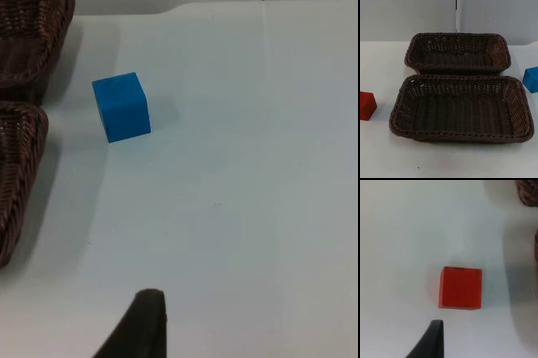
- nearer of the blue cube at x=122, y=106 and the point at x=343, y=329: point at x=343, y=329
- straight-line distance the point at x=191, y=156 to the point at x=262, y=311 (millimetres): 188
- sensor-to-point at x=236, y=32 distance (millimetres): 677
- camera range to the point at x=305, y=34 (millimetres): 666
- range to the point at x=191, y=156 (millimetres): 530
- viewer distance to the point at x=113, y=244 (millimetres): 461
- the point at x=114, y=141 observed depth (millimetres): 550
